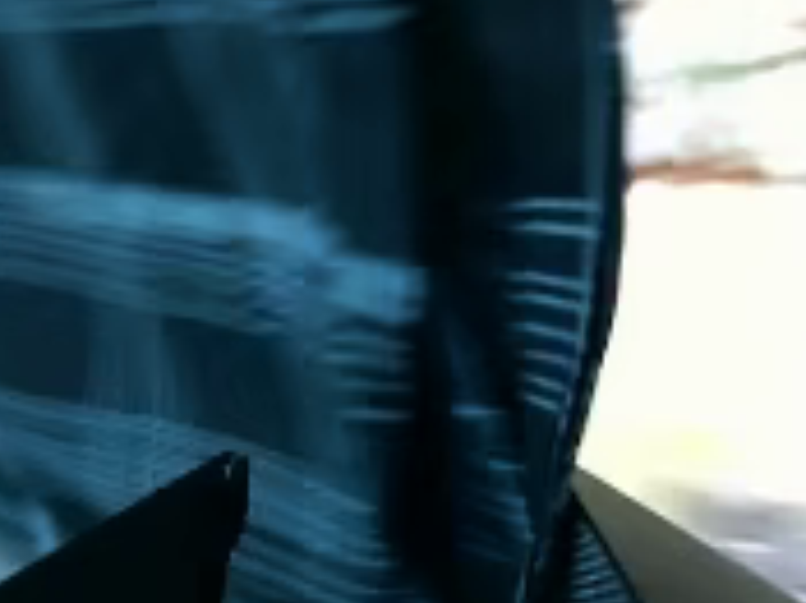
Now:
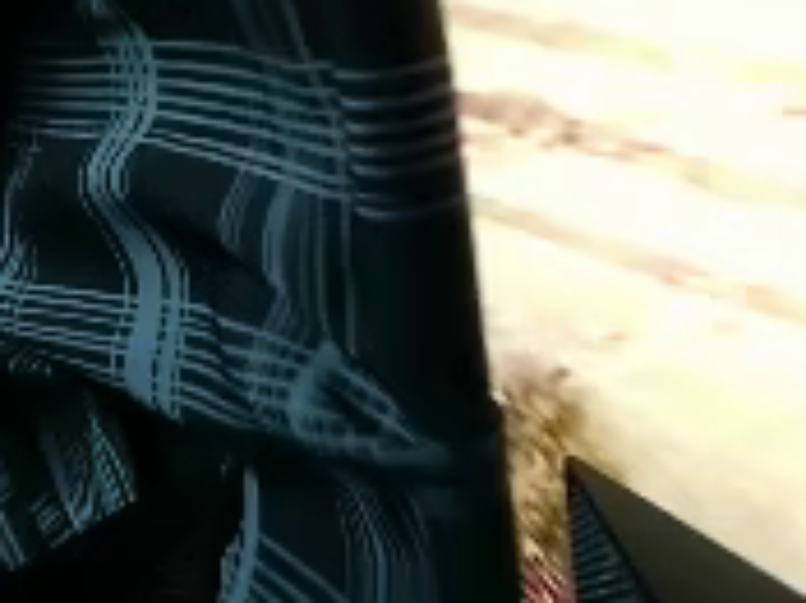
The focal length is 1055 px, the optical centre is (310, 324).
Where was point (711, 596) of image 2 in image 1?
on the gripper
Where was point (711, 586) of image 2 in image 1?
on the gripper
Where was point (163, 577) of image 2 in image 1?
on the gripper
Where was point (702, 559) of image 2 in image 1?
on the gripper
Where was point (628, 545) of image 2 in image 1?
on the gripper
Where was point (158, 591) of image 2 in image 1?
on the gripper
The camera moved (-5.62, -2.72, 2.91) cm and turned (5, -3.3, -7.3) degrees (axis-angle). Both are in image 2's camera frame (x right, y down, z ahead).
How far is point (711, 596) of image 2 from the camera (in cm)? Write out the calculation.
Same point in image 1: it moves with the camera, so can't triangulate
Depth by eye ≈ 11.5 cm
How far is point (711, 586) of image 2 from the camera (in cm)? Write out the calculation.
Same point in image 1: it moves with the camera, so can't triangulate
Depth by eye ≈ 11.7 cm
